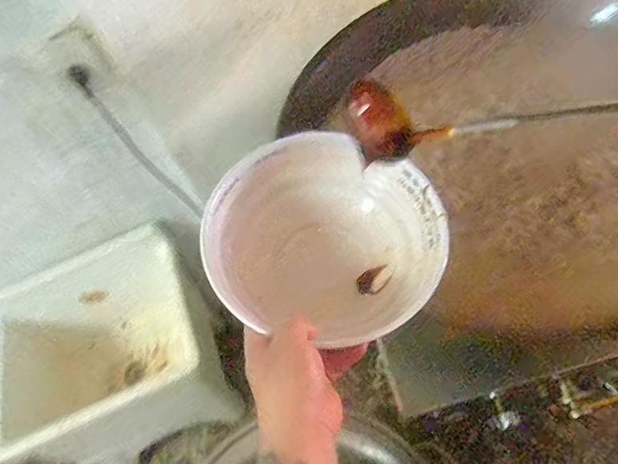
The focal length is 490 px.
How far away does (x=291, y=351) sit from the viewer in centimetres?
34.5

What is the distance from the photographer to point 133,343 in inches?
56.81

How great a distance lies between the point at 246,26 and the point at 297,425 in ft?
2.766

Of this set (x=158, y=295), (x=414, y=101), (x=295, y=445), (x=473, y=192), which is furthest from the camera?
(x=158, y=295)

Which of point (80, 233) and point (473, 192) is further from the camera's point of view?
point (80, 233)

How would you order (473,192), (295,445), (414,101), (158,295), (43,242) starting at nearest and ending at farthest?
(295,445) < (473,192) < (414,101) < (43,242) < (158,295)

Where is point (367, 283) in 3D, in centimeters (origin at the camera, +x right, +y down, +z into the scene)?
(5.6, 5.0, 46.2)

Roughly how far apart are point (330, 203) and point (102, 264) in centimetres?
106.2

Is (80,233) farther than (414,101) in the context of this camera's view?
Yes

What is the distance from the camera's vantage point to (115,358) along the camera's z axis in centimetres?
144.4

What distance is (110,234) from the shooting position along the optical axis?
132.0 cm

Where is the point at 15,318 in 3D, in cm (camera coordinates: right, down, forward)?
(-77.6, 23.0, 130.9)

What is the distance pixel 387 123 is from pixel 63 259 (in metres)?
1.208

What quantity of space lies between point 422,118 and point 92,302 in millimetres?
1069

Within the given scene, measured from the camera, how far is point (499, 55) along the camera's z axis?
0.814 meters

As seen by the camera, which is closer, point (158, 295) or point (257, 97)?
point (257, 97)

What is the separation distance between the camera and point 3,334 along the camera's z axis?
1.295m

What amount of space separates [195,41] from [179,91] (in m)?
0.106

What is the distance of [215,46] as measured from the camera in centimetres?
98.4

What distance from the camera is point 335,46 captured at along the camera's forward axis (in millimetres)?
832

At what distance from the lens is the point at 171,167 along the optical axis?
1.096 m

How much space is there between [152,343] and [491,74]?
1.167 meters

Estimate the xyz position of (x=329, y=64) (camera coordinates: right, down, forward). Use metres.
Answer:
(0.036, -0.289, 0.839)
